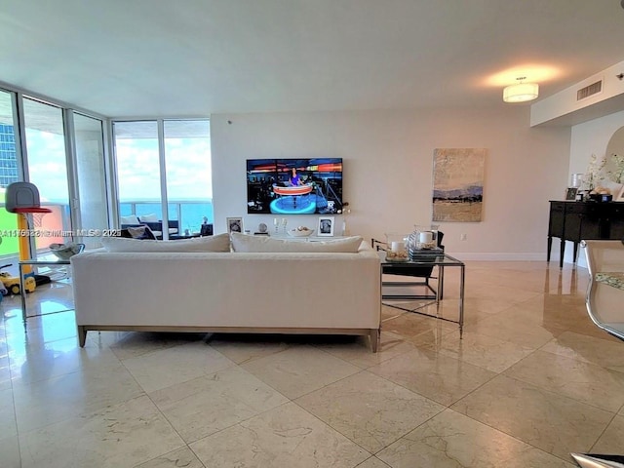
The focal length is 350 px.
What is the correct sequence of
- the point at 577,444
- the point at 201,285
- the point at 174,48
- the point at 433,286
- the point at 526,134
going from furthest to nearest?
the point at 526,134 > the point at 433,286 > the point at 174,48 > the point at 201,285 > the point at 577,444

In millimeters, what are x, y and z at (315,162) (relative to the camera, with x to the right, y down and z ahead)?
(58, -1221, 5938)

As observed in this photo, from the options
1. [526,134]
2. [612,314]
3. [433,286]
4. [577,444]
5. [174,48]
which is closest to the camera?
[577,444]

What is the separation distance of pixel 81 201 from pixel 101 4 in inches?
161

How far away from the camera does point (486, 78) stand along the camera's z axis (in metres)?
4.26

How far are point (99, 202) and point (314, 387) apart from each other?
236 inches

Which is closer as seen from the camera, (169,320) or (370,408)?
(370,408)

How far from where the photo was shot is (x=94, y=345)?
8.84 ft

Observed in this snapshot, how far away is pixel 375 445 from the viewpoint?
1.56 m

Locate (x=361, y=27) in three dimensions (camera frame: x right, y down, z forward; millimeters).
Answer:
(417, -1746, 2951)

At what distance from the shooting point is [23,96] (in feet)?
15.4

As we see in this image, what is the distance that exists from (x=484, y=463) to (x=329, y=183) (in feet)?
15.9

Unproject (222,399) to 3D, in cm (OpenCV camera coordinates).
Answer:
(-50, 92, 194)

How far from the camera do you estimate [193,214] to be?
22.9 feet

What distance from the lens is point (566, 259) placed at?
568cm

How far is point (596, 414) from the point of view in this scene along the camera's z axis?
177 cm

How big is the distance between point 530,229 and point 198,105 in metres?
5.86

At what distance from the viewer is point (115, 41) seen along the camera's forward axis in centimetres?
322

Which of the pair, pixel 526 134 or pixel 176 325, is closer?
pixel 176 325

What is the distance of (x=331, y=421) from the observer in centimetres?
173

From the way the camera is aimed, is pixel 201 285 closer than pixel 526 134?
Yes

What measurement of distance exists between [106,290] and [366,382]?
1983 mm

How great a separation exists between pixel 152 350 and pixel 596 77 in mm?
5522
